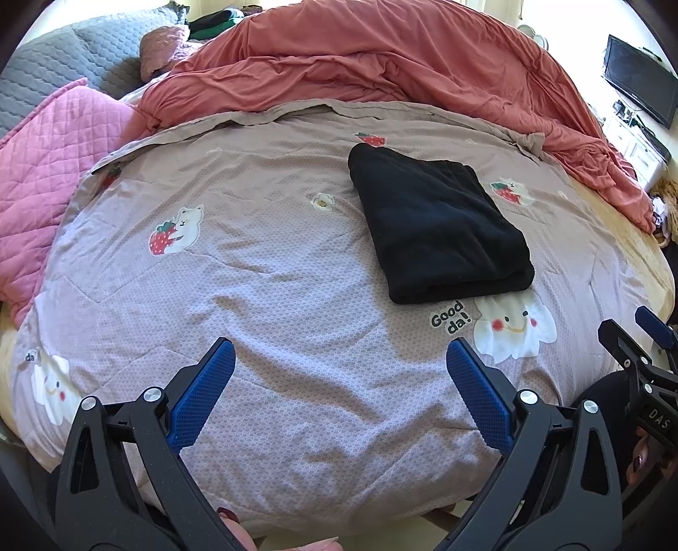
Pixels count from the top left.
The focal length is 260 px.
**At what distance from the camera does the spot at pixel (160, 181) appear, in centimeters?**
~38.1 cm.

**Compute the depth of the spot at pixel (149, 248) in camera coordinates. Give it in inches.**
~11.6 in.

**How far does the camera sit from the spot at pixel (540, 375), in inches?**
~8.1 in.

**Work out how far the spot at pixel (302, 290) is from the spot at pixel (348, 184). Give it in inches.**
~7.7 in.

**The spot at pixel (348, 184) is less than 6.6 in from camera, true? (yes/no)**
No.

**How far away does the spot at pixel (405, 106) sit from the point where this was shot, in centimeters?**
~54.2 cm.

